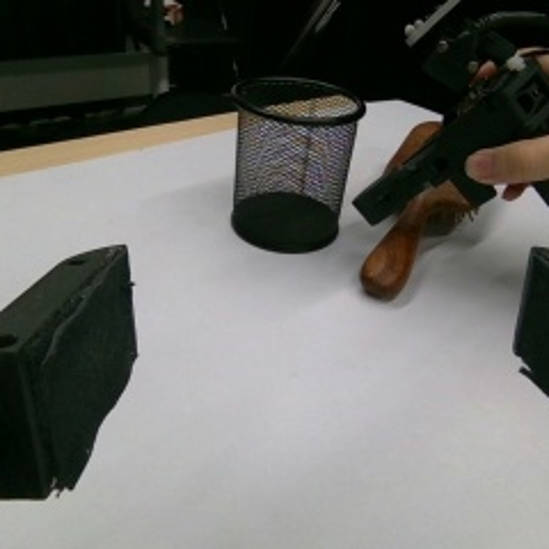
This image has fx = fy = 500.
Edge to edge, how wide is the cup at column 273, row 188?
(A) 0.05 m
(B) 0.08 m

(B) 0.08 m

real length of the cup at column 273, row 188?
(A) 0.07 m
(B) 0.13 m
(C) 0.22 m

(B) 0.13 m

